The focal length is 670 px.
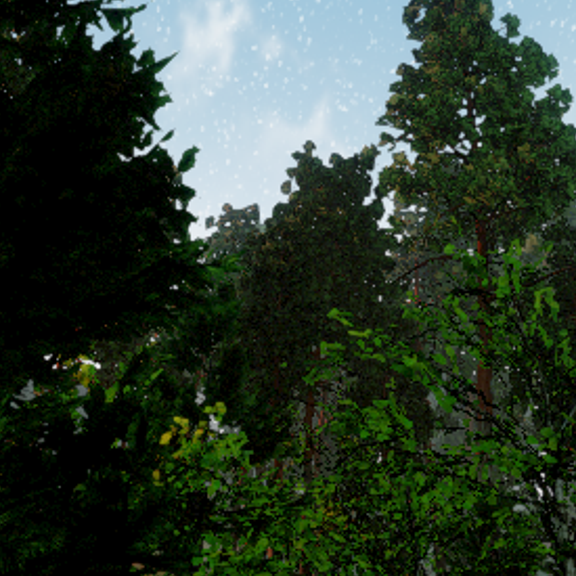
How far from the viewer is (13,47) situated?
5.21m

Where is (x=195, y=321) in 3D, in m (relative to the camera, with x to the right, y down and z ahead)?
(-3.25, 0.98, 23.50)

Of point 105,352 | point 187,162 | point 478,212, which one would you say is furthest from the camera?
point 478,212

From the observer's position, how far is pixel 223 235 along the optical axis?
2978 inches

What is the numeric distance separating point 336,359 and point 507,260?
5.88m

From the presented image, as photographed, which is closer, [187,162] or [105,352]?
[187,162]

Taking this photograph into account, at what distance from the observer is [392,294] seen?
5795 centimetres

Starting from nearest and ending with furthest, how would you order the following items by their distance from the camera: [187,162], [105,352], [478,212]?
[187,162], [105,352], [478,212]

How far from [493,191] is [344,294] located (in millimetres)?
15283

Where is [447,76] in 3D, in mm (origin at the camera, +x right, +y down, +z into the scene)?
(13215, -17975, 54681)

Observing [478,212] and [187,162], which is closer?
[187,162]

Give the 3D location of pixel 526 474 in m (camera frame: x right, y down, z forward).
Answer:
(6.27, 4.74, 18.94)

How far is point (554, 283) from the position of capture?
5613cm

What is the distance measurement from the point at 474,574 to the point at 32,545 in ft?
97.6

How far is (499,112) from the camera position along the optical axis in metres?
51.5

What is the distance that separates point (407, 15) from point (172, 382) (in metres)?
51.5

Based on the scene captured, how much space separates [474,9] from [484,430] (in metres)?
37.3

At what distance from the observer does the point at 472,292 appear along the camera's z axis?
62.5 feet

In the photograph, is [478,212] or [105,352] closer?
[105,352]

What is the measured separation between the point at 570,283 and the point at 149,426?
55209 millimetres

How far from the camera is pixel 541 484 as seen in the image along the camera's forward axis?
17512 millimetres

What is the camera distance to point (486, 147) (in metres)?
51.9

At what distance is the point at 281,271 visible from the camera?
47432 mm
